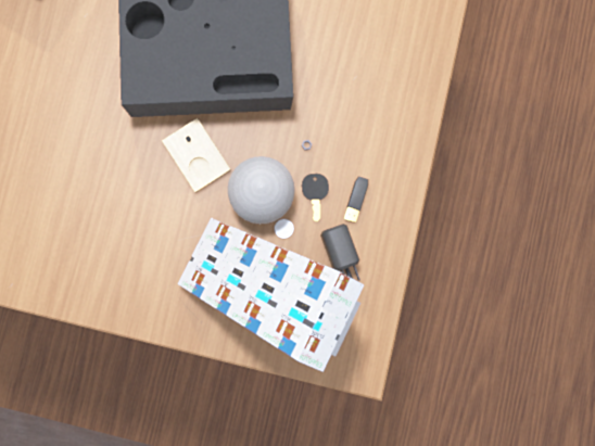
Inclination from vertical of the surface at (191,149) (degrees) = 90
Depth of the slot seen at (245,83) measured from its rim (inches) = 1.1
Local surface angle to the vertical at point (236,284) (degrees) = 35
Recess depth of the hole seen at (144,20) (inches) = 1.7
